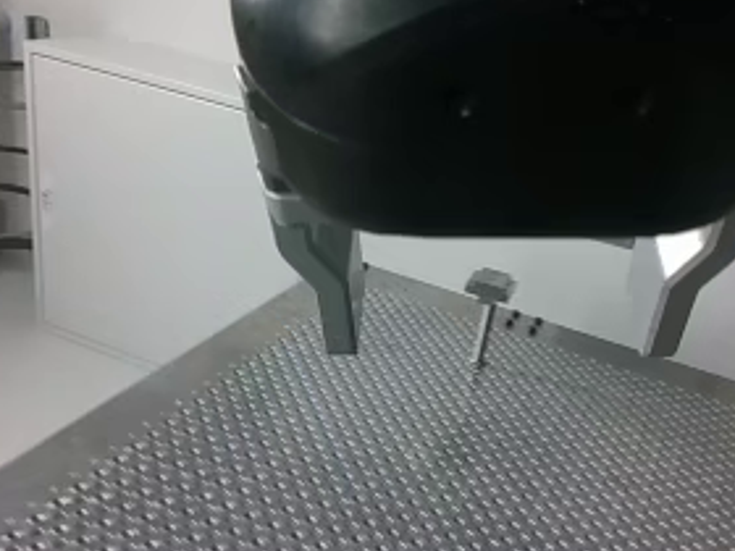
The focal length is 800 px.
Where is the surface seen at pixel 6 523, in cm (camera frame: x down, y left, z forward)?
(17.0, 24.6, 56.9)

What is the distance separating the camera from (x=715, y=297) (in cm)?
129.7

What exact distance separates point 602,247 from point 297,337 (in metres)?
0.707

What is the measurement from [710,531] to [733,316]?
737 mm

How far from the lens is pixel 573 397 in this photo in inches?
32.10

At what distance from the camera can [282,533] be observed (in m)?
0.587

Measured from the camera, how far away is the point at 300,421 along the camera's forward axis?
0.717 meters

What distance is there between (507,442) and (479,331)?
5.74 inches

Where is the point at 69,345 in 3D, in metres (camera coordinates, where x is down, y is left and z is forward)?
(0.174, 0.733, 2.056)

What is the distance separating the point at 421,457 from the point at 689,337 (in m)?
0.823

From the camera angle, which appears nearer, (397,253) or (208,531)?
(208,531)

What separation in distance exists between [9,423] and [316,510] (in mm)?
1349

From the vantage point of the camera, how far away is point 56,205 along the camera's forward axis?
1.877 metres

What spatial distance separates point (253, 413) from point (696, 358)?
913mm

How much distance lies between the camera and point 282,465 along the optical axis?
0.658 metres

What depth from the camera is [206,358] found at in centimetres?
79.5

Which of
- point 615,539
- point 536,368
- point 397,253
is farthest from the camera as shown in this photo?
point 397,253

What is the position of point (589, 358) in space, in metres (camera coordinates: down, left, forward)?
(0.095, -0.255, 0.897)

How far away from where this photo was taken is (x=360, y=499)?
24.85 inches

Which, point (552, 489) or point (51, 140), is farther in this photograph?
point (51, 140)

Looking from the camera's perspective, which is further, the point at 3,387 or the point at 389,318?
the point at 3,387

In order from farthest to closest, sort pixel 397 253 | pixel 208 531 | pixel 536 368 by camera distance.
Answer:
pixel 397 253
pixel 536 368
pixel 208 531

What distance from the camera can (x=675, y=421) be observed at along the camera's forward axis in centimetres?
79.7
